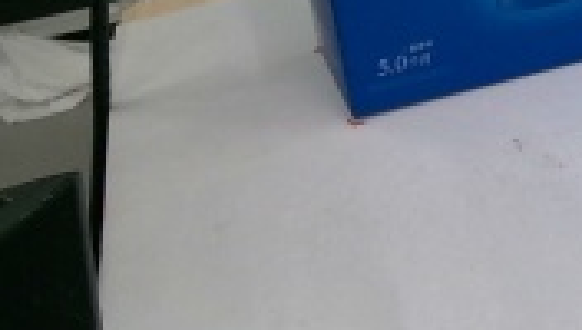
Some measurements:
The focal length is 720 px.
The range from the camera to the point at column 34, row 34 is 76.6in.
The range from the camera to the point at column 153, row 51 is 21.3in.
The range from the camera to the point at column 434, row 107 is 16.3in.
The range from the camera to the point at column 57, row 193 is 3.4in.
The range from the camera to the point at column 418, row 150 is 15.2in.
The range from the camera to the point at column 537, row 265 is 12.0in.
